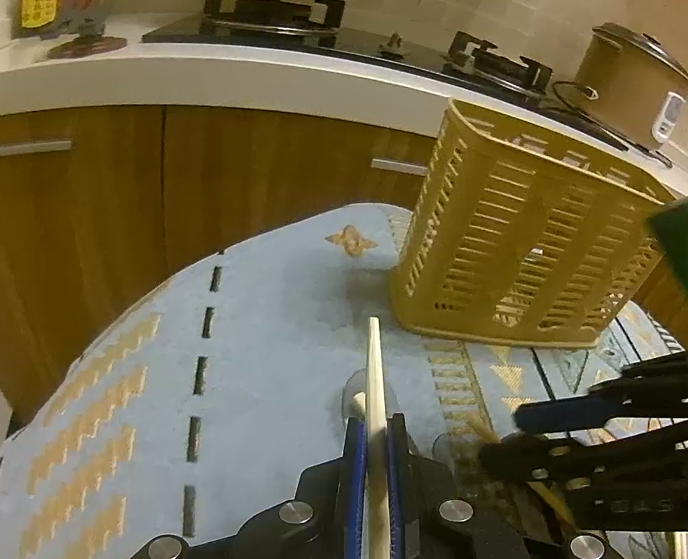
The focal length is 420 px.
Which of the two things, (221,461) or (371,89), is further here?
(371,89)

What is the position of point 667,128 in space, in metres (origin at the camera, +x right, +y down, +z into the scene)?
(0.688, -0.356, 0.676)

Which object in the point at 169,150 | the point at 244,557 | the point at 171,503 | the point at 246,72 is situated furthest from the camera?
the point at 169,150

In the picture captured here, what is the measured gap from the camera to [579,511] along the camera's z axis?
0.108 meters

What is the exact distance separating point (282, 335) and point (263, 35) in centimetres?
42.5

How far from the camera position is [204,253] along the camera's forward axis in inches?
19.71

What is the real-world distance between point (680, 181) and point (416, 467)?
0.858 metres

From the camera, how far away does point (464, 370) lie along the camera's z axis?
26.3cm

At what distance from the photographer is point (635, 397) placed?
162 millimetres

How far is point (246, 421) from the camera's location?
209mm

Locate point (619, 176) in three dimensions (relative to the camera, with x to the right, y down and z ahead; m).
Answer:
(0.209, -0.086, 0.268)

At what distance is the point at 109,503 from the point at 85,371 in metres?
0.082

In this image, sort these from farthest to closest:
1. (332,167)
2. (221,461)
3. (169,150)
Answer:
(332,167) → (169,150) → (221,461)

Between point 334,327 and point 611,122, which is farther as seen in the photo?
point 611,122

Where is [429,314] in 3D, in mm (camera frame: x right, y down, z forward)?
(56, 23, 273)

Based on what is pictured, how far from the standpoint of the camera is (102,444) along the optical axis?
7.06 inches

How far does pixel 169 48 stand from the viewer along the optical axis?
1.177ft

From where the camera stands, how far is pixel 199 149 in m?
0.412

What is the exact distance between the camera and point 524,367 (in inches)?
10.83

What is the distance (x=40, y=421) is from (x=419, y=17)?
3.298 feet

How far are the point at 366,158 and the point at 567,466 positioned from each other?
0.382m

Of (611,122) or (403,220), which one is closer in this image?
(403,220)

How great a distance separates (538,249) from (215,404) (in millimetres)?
207
